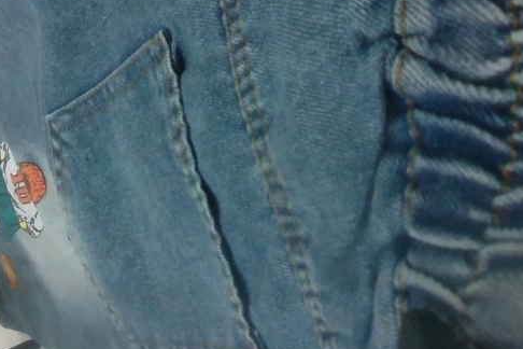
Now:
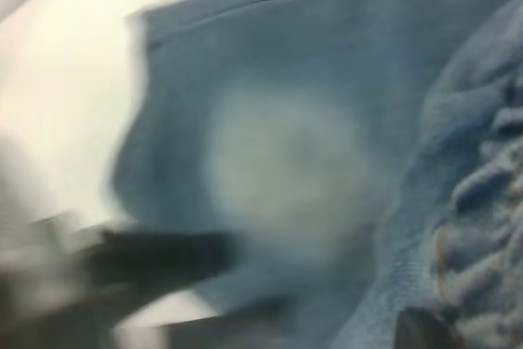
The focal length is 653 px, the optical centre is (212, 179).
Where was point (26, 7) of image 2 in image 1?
out of view
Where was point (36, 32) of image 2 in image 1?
out of view
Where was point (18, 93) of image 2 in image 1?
out of view
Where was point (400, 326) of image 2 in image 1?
on the gripper
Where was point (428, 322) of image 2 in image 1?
on the gripper
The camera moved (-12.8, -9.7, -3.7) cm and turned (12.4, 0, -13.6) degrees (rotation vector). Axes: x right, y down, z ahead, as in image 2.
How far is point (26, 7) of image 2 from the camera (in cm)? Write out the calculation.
Match in image 1: out of view, so can't triangulate
Estimated depth ≈ 76.2 cm
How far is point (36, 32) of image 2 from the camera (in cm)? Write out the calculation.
Match in image 1: out of view, so can't triangulate
Estimated depth ≈ 73.1 cm
